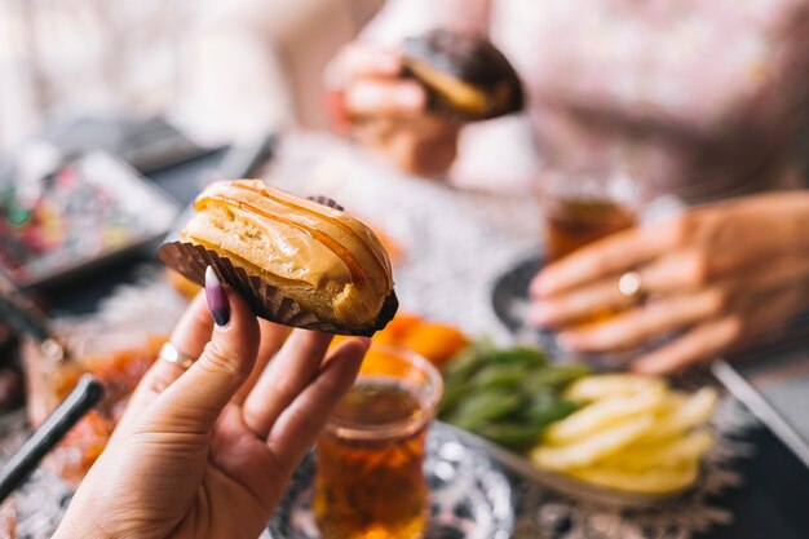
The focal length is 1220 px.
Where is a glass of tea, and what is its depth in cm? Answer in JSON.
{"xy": [587, 213], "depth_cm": 74.5}
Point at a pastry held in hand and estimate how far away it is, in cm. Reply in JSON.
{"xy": [288, 257], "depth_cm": 45.9}
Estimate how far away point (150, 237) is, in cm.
78.1
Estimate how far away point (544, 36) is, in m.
0.948
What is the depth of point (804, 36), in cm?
86.6
